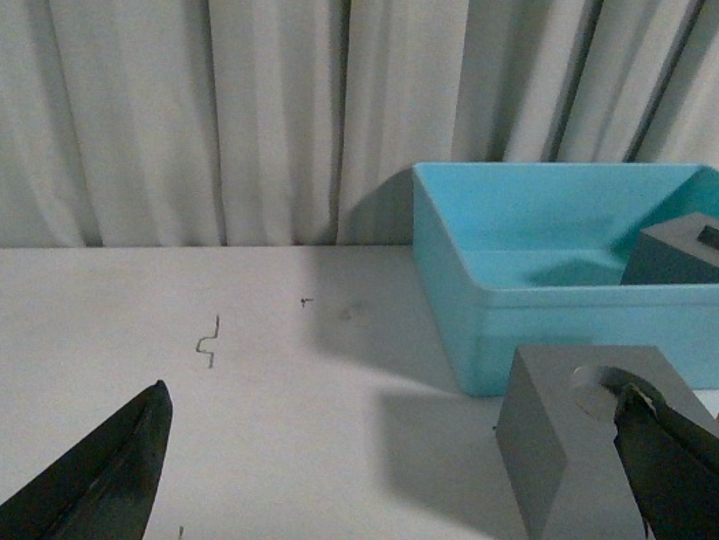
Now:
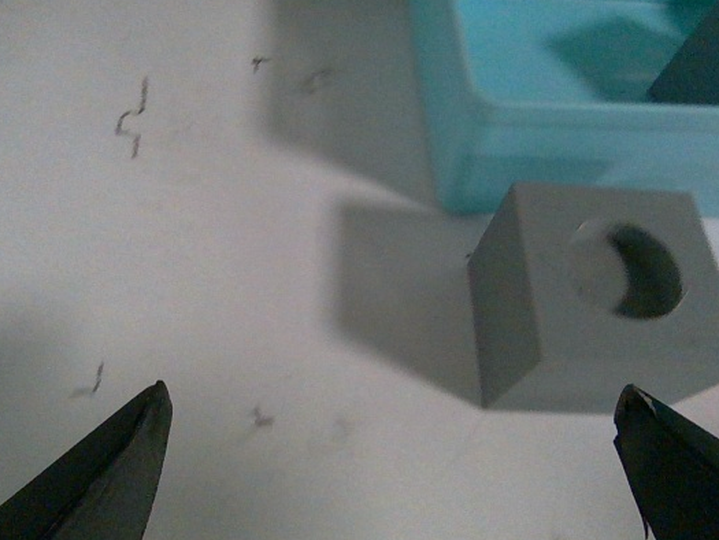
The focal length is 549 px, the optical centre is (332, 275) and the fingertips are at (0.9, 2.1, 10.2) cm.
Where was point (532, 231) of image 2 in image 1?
[539, 375]
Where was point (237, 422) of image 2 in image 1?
out of view
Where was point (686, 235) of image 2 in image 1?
[662, 373]
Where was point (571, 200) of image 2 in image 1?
[565, 353]
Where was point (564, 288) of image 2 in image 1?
[575, 411]
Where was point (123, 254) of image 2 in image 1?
[202, 438]
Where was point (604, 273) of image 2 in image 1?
[606, 408]
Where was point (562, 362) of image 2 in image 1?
[587, 461]
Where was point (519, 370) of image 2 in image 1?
[553, 484]
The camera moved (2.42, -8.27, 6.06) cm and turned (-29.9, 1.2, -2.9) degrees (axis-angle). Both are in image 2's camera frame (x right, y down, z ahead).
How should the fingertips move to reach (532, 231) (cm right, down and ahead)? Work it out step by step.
Same point in image 1: (539, 375)
Lens distortion: small
Corrected for the turn = (539, 375) rotated by (29.9, -1.2, 2.9) degrees = (536, 91)
Shift in y = 91 - 231 = -140 px
Pixels from centre = 91 - 275 = -184 px
Depth = (focal length × move down - pixels from centre × move ahead) / shift = (549 × (-8.27) - (-184) × 6.06) / (-140) = (-4540.23 - (-1115.04)) / (-140) = -3425.19 / (-140) = 24.5 cm
Right of the camera = (x - centre x) × depth / focal length = (532 - 332) × 24.5 / 549 = 8.9 cm
Down from the camera = (y - centre y) × depth / focal length = (231 - 275) × 24.5 / 549 = -2.0 cm
Offset = (right, down, depth) - fingertips = (8.9, -2.0, 24.5) - (0.9, 2.1, 10.2) = (8.0, -4.1, 14.3) cm
Would closing now pinch that exact spot? no
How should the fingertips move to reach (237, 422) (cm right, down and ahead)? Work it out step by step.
Same point in image 1: out of view, so can't triangulate
Depth by eye ≈ 27.9 cm
Right of the camera = (x - centre x) × depth / focal length = (237 - 332) × 27.9 / 549 = -4.8 cm
Down from the camera = (y - centre y) × depth / focal length = (422 - 275) × 27.9 / 549 = 7.5 cm
Offset = (right, down, depth) - fingertips = (-4.8, 7.5, 27.9) - (0.9, 2.1, 10.2) = (-5.7, 5.4, 17.7) cm
Would closing now pinch that exact spot? no
